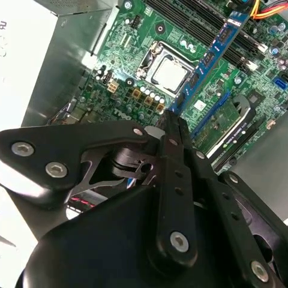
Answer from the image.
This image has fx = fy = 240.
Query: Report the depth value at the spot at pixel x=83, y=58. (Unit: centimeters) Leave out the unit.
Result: 27.1
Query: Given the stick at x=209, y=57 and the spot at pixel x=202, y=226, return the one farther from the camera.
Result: stick at x=209, y=57
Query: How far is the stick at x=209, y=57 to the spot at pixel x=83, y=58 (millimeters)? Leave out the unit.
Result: 154
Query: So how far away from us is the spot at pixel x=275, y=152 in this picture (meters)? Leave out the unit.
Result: 0.290
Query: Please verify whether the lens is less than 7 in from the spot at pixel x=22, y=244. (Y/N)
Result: Y
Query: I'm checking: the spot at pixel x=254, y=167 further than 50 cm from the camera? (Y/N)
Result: N
